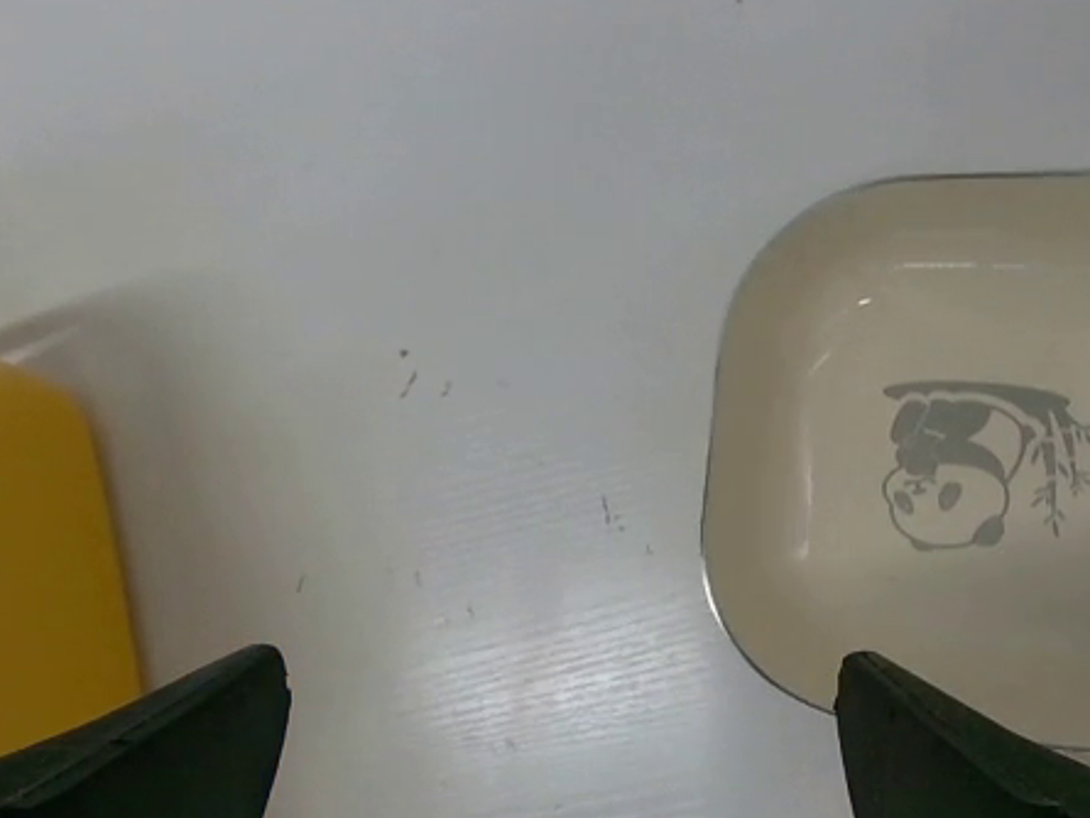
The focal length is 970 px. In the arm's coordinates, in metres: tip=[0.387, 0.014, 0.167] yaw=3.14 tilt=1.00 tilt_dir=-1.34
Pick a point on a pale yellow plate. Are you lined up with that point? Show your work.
Pale yellow plate: at (1017, 449)
Where the gripper would land, going straight down: (745, 651)
Error right in the image: about 0.078 m
Error up in the image: about 0.057 m
Image right, in the arm's axes = (cos(yaw), sin(yaw)) = (cos(3.14), sin(3.14)) = (-1.000, 0.002)
Image up, in the arm's axes = (-sin(yaw), cos(yaw)) = (-0.002, -1.000)
Move = error right * image right + error up * image up = 0.078 * (-1.000, 0.002) + 0.057 * (-0.002, -1.000) = (-0.078, -0.057) m
Target = tip + move = (0.387, 0.014) + (-0.078, -0.057) = (0.309, -0.043) m
Distance to move = sqrt((-0.078)^2 + (-0.057)^2) = 0.097 m
Lined up (within 0.02 m)? 0.097 >= 0.02, so no
